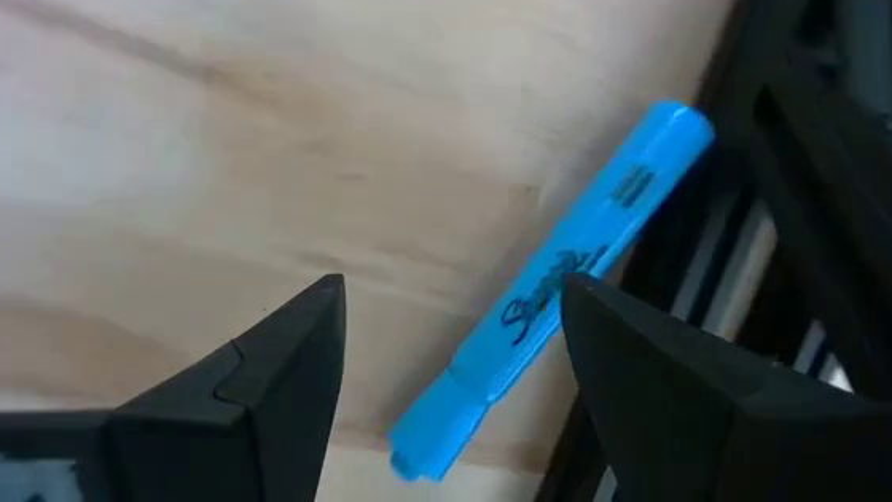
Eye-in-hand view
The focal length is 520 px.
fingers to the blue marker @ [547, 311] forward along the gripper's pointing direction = 2cm
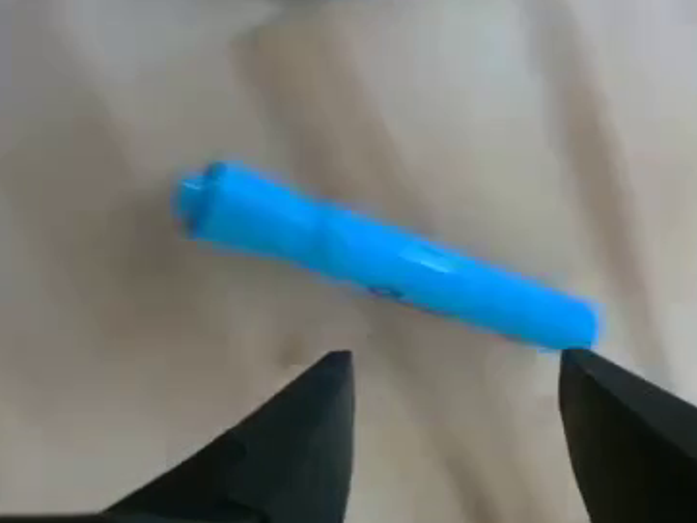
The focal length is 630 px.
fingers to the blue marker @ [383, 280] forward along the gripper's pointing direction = 4cm
